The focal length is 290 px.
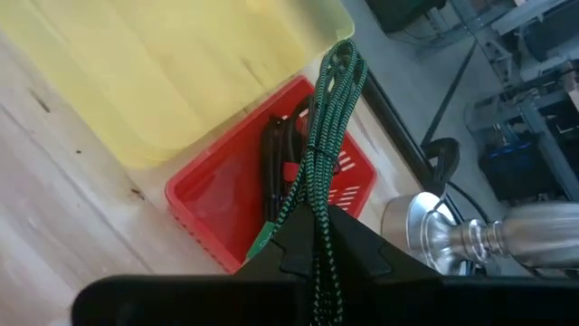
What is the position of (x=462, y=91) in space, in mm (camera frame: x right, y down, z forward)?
(1938, -825, 3272)

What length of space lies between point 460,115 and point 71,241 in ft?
11.290

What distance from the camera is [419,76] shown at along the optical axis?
2.670 m

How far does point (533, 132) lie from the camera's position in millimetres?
2657

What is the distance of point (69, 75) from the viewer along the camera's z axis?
0.189m

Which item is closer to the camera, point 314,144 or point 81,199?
point 314,144

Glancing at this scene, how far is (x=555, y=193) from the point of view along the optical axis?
2.666m

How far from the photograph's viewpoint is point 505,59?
4388 mm

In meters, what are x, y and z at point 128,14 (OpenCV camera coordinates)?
(-0.126, -0.117, 0.227)

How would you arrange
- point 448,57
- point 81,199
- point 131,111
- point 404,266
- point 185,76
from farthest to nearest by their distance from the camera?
point 448,57 → point 185,76 → point 131,111 → point 81,199 → point 404,266

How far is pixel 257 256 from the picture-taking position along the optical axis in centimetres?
6.7

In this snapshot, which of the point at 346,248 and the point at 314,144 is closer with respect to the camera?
the point at 346,248

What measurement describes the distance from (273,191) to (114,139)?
0.116m

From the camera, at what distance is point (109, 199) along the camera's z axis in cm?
18.3

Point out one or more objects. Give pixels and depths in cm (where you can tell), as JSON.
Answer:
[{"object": "green-black cord", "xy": [327, 118]}, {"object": "red basket", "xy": [217, 199], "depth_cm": 22.3}]

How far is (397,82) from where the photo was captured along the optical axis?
2368 mm

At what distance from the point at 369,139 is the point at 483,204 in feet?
9.508

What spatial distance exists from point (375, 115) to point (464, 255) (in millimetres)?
200
